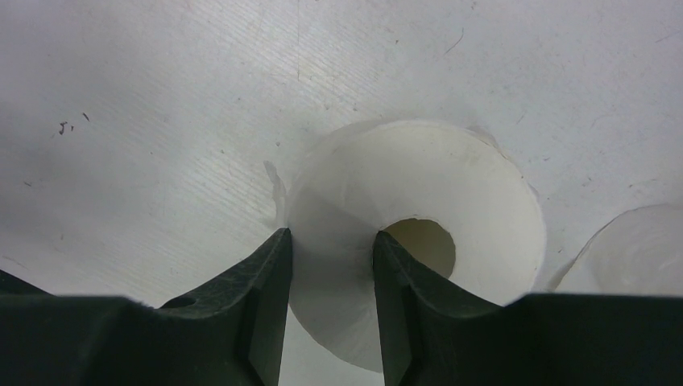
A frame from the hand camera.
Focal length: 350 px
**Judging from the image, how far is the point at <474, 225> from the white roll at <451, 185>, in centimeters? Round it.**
2 centimeters

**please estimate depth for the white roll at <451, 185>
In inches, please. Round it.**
5 inches

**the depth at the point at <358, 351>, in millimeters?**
148 millimeters

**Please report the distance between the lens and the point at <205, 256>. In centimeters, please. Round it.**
24 centimeters

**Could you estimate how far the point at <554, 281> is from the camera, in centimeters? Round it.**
27 centimeters

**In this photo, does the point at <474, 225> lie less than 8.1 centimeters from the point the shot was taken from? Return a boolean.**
false

